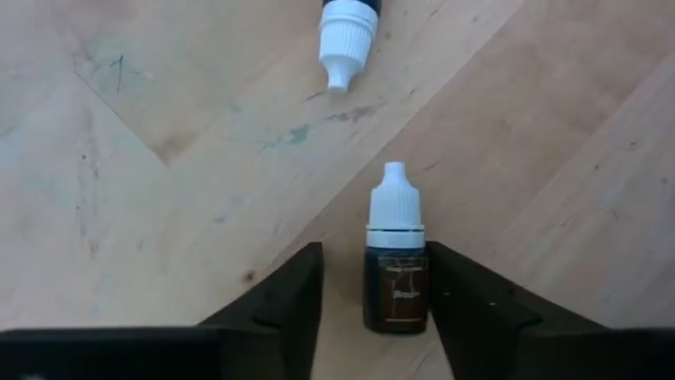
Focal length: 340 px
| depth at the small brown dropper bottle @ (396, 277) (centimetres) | 9.8 |
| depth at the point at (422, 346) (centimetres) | 11.1 |
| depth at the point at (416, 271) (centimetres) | 9.8 |
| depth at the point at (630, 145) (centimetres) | 11.5 |
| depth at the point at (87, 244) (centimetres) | 11.3 |
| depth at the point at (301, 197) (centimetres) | 11.4 |
